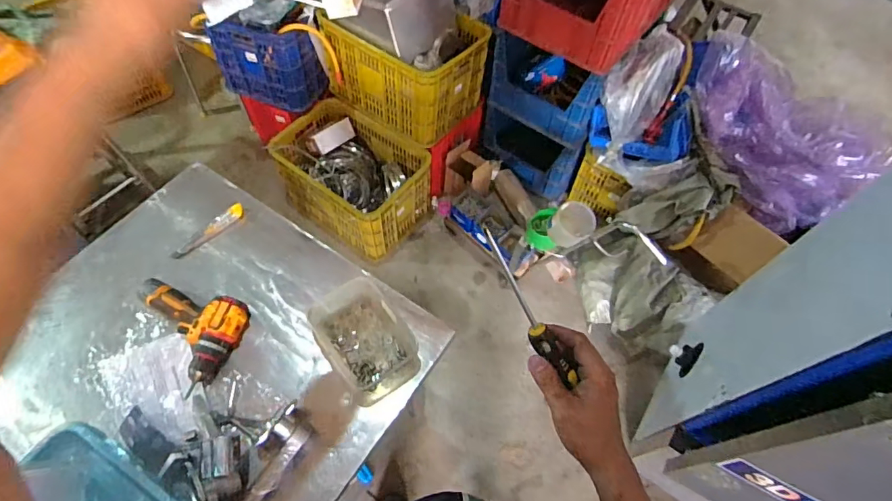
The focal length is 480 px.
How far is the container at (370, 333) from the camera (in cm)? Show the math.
Endpoints: (332, 291), (399, 387)
Actual span ≈ 22.2 cm
Span in the image = sqrt((399 - 332)^2 + (387 - 291)^2) = 117 px
Depth = focal length * actual span / span in the image = 480 * 22.2 / 117 = 91.1 cm
